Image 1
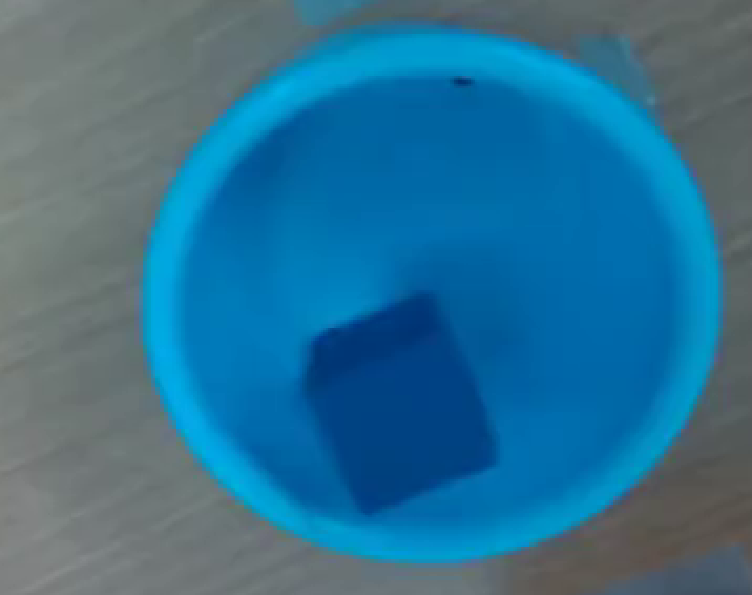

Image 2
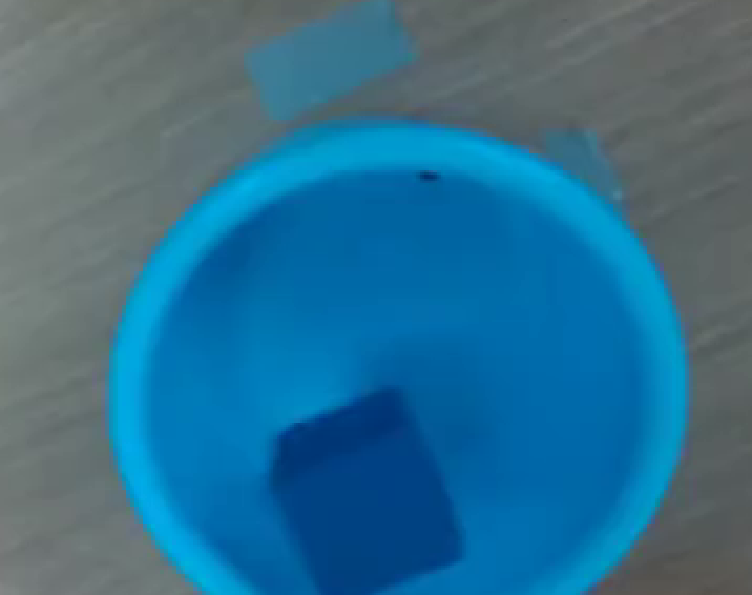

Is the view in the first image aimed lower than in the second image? yes
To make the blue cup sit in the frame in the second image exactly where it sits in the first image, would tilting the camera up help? no
